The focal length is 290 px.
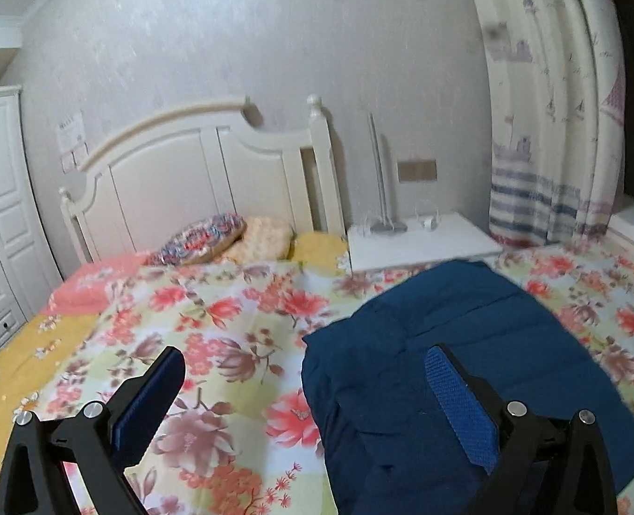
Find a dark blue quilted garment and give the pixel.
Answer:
[458, 360]

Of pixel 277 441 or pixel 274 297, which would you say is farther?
pixel 274 297

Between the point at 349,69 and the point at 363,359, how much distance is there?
1122mm

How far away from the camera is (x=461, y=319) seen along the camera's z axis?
22.6cm

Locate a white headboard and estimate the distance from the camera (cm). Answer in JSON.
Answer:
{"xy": [210, 169], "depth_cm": 113.3}

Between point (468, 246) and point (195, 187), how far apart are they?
43.81 inches

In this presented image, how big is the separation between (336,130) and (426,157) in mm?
383

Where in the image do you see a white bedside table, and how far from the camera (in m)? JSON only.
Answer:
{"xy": [416, 239], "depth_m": 0.984}

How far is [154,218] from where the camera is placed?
1.242 meters

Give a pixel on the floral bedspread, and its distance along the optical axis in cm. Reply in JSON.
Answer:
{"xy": [229, 333], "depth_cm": 35.8}

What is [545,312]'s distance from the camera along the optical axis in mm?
209

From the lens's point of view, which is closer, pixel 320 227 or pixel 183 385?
pixel 183 385

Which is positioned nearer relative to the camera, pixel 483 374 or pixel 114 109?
pixel 483 374

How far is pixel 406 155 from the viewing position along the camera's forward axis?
1094 millimetres

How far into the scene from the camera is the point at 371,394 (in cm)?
18.1

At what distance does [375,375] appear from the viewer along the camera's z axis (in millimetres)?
191

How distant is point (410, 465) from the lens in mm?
127

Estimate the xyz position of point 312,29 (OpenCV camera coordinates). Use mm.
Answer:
(-9, -919, 894)

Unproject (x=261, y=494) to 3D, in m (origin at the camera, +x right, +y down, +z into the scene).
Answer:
(-0.048, 0.213, 0.191)

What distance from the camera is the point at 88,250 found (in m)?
1.363

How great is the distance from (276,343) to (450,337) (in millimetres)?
236
